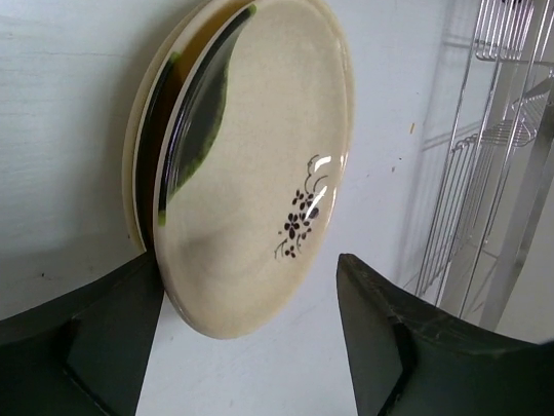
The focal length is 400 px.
1. camera to the spot at pixel (225,388) distance pls
(Unit: centimeters)
26.0 centimeters
2. More than 9 centimeters between the camera and the spot at pixel (360,271)? Answer yes or no.
yes
3. What distance is the cream plates seen at (251,149) from the camera at, in centimeters?
18.6 centimeters
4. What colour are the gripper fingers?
The gripper fingers are black.
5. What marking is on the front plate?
It has a dark floral design with small flowers and curling stems, plus a dark green patch along one edge.
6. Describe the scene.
Cream plates with dark green on part of their surface are close to the camera, between two black gripper fingers. They are on a pale, whitish surface. A silvery wire rack stands along the right side.
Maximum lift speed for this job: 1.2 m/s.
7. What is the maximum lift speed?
1.2 m/s
